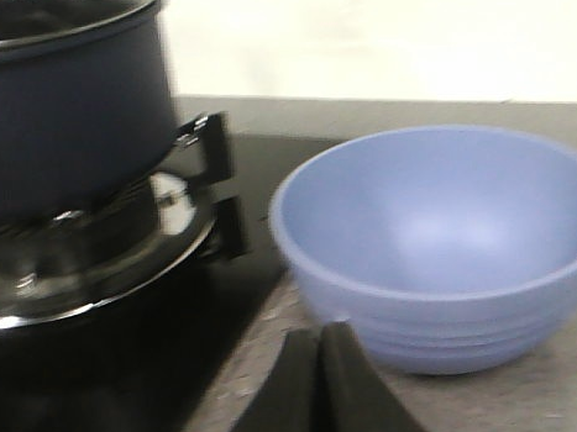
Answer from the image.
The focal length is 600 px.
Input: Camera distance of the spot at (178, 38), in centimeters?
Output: About 61.9 cm from the camera.
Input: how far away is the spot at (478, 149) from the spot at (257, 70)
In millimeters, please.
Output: That's roughly 339 mm.
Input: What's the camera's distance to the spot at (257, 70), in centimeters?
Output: The depth is 60.7 cm.
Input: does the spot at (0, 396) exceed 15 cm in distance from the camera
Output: Yes
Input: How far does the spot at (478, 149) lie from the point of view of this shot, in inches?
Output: Somewhere near 12.4 in.
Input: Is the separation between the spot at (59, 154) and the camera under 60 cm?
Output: Yes
